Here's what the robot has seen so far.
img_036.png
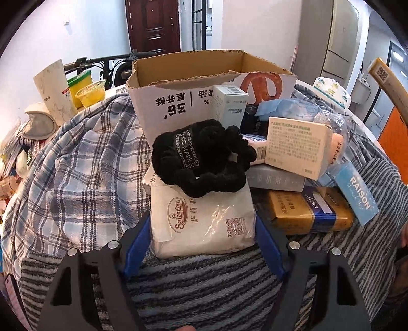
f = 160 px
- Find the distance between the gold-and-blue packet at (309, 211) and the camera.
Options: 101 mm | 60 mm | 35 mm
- 101 mm
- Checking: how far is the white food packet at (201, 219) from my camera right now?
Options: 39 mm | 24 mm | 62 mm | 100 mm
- 100 mm
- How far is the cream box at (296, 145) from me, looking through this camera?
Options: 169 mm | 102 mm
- 102 mm
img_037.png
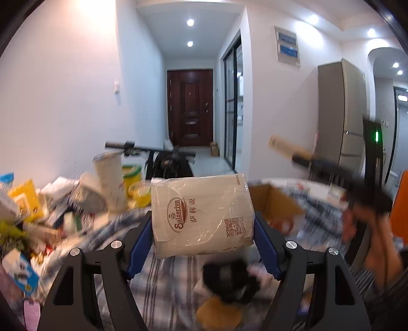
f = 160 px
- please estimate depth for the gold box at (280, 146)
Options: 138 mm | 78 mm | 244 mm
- 244 mm
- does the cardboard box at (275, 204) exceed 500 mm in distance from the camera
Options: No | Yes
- No
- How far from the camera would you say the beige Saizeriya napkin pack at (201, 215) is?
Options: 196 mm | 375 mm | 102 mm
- 102 mm
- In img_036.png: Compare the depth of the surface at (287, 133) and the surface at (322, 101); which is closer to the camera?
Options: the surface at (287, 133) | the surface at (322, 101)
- the surface at (287, 133)
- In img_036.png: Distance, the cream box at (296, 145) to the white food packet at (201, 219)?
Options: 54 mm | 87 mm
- 87 mm
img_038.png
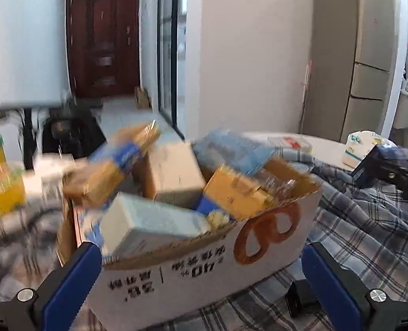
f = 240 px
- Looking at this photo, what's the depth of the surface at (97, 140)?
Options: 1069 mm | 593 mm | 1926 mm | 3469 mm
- 1069 mm
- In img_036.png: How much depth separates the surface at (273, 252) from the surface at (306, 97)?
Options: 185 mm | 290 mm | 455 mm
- 185 mm
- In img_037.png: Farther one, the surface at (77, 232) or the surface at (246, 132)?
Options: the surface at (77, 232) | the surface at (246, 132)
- the surface at (246, 132)
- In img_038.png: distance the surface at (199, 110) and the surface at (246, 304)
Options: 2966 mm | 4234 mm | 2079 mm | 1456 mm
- 1456 mm
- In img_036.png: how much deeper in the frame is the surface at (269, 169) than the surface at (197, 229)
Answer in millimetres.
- 23 mm
